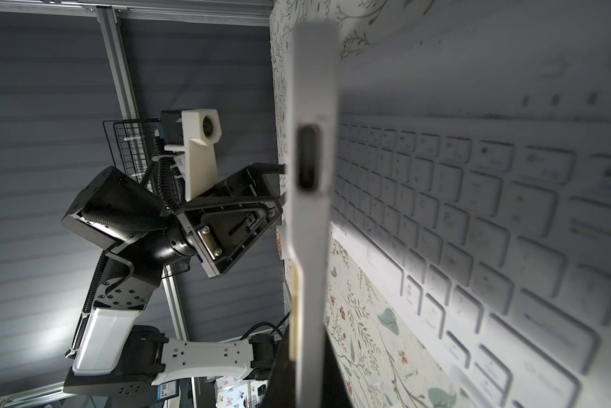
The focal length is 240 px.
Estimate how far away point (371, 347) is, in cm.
24.9
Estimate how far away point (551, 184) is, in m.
0.075
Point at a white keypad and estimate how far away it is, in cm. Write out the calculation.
Location: (529, 206)
Edge pixels: (522, 230), (533, 187)
Span in the image = √((533 - 522)² + (230 - 187)²) = 44 px
True span ≈ 1.4 cm
Distance = focal length · true span / span in the image = 240 · 1.4 / 44 = 7.6 cm
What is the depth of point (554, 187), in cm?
7.4
